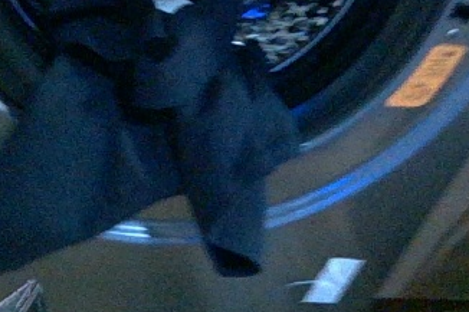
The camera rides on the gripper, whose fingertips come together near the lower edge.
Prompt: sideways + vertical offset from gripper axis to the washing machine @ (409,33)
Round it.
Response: right 14 cm, down 5 cm

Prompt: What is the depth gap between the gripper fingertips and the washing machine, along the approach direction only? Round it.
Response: 38 cm

